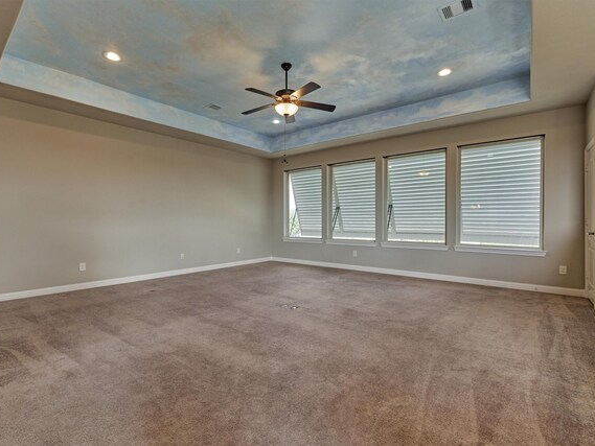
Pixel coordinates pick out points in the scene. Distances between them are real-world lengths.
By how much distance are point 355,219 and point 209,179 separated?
11.4ft

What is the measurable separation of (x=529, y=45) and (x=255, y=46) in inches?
125

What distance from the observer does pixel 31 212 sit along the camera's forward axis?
4.37 m

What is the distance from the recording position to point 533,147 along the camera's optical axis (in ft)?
16.3

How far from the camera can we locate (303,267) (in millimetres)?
7096

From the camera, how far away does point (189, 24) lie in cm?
309

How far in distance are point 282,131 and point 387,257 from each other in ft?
12.0

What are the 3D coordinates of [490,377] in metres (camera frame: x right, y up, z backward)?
(1.40, -1.13, -2.26)

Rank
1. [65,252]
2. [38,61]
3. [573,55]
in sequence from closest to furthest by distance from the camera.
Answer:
[573,55] → [38,61] → [65,252]

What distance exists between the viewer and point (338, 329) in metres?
3.18

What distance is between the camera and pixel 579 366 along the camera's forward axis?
8.06 ft

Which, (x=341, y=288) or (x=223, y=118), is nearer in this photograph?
(x=341, y=288)

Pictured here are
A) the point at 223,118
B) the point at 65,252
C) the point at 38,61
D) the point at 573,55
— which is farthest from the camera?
the point at 223,118

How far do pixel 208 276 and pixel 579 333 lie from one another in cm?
546

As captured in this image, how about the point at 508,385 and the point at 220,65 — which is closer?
the point at 508,385

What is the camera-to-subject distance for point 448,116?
5067mm

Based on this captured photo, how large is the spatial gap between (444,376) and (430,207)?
13.9 feet

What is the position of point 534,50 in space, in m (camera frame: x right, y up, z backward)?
(2.32, 1.69, -3.05)

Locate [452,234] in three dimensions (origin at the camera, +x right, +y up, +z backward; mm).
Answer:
(2816, -212, -5631)

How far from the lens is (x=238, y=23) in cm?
310

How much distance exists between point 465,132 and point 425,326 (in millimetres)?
3840

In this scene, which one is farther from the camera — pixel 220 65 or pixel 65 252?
pixel 65 252

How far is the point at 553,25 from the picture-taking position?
8.67 feet
